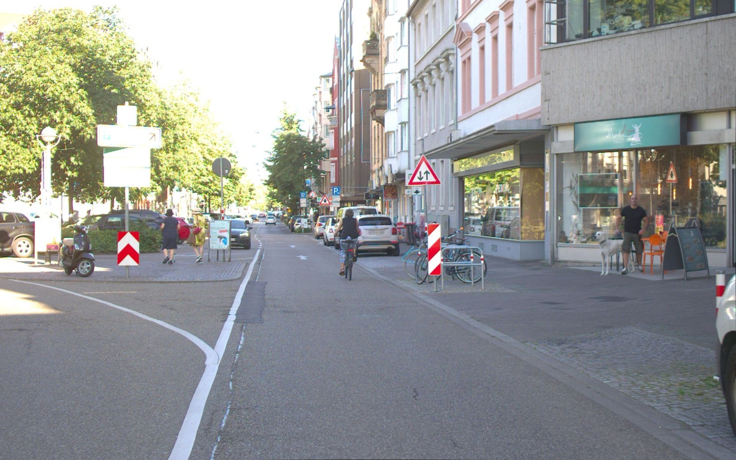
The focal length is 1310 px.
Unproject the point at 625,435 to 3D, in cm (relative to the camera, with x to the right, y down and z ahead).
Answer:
(175, 141, 885)

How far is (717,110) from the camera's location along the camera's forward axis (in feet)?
95.7

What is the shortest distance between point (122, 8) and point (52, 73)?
36.6 feet

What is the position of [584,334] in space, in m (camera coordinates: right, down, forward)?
(2.71, 1.35, 16.28)

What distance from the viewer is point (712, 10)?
29932 mm

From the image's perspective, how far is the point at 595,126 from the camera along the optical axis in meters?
32.3

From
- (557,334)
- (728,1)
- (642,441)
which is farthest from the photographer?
(728,1)

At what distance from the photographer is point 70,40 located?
2073 inches

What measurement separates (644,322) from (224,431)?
9699 mm

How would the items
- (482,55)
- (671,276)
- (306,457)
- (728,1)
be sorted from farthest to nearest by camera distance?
(482,55) > (728,1) > (671,276) > (306,457)

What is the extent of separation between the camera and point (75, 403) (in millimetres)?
10468

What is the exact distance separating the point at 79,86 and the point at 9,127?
3552mm

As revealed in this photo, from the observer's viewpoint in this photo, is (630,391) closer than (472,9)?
Yes

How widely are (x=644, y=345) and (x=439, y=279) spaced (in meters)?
14.8

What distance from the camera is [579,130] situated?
33404 mm

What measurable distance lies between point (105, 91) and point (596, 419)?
45726mm

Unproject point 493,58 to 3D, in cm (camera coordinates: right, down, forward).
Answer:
(453, -588, 4665)

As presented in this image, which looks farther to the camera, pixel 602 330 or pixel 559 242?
pixel 559 242

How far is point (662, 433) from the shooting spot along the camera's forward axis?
356 inches

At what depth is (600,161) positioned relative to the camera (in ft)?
111

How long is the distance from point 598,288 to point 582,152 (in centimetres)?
1019

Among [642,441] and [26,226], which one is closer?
[642,441]

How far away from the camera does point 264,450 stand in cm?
828
